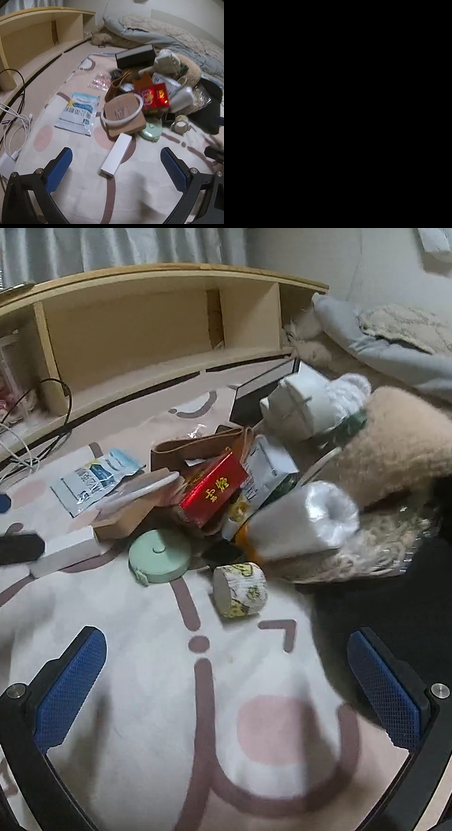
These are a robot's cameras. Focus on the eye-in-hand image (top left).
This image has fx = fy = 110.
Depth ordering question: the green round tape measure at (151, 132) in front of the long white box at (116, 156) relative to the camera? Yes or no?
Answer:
no
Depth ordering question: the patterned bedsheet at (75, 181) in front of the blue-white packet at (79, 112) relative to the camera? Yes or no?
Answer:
yes
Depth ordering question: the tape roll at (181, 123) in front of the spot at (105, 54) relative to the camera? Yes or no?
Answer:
yes
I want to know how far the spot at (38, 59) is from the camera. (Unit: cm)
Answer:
42.2
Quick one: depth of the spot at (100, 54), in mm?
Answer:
368
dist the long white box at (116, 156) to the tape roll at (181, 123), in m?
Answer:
0.145
